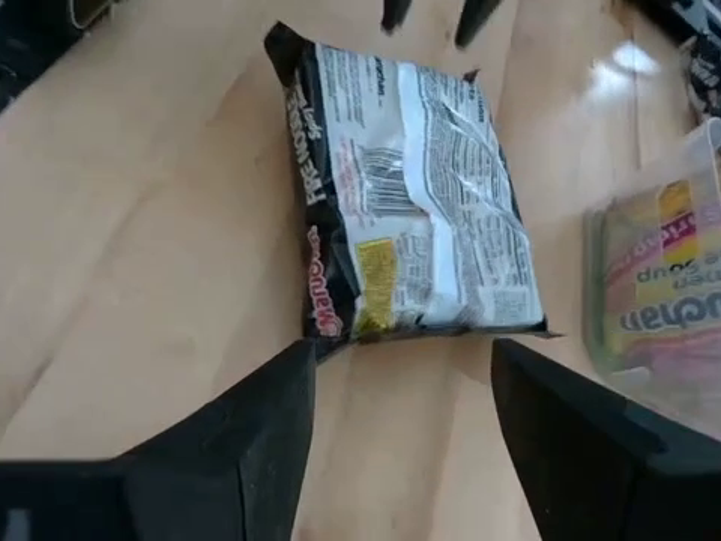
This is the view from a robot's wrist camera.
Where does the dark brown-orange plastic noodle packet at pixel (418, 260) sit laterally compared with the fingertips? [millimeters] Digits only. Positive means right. 8
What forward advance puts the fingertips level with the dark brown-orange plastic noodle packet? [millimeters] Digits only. 72
